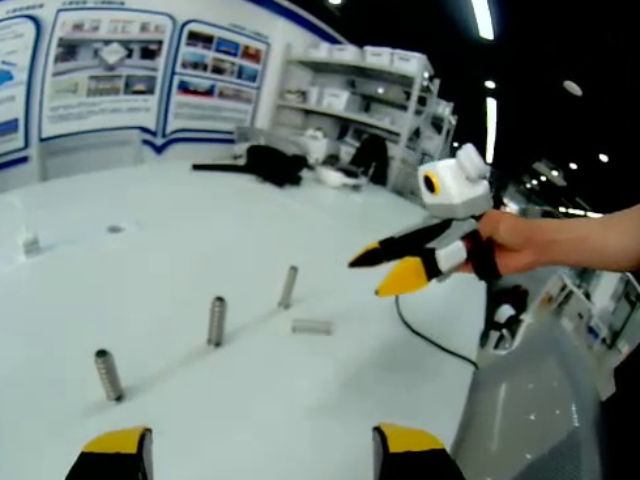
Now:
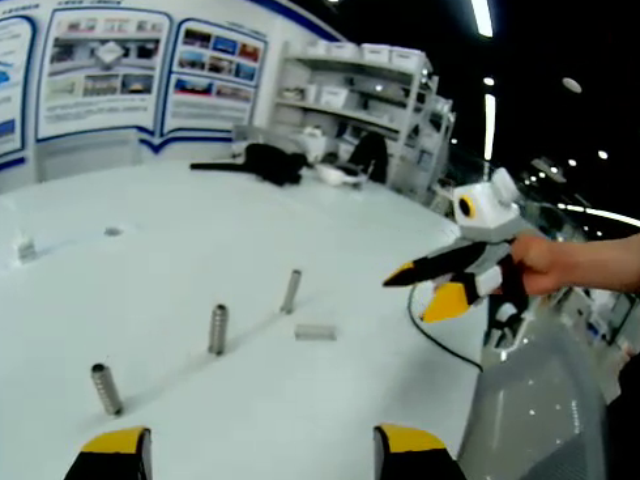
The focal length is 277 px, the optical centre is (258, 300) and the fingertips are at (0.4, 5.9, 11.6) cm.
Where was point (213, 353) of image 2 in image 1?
[212, 345]
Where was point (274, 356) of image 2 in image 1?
[272, 350]
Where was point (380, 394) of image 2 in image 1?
[375, 389]
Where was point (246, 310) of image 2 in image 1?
[244, 304]
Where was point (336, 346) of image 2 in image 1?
[332, 341]
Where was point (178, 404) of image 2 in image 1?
[178, 395]
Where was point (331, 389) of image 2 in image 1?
[326, 382]
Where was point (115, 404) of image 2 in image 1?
[116, 390]
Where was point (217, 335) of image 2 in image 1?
[216, 327]
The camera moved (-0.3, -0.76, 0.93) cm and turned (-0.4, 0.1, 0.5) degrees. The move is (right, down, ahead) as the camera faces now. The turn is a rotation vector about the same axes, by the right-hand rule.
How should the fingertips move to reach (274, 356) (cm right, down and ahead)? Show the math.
Match in image 1: (272, 350)
Lens distortion: small
With the camera's turn undone = (272, 350) rotated by (0.4, -0.1, -0.5) degrees = (272, 348)
Shift in y = 348 - 356 = -8 px, too small to triangulate
Depth ~ 28.8 cm
Right of the camera ~ 1.8 cm
Down from the camera ~ 5.9 cm
From the fingertips = (right, down, depth) - fingertips = (1.8, 5.9, 28.8) - (0.4, 5.9, 11.6) = (1.4, 0.0, 17.2) cm
Between the fingers? no
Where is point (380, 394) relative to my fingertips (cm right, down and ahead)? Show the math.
Match in image 1: (375, 389)
Lens distortion: too large to triangulate
Depth ~ 26.5 cm
Right of the camera ~ 13.1 cm
Down from the camera ~ 10.0 cm
From the fingertips = (right, down, depth) - fingertips = (13.1, 10.0, 26.5) - (0.4, 5.9, 11.6) = (12.7, 4.1, 14.9) cm
Between the fingers? no
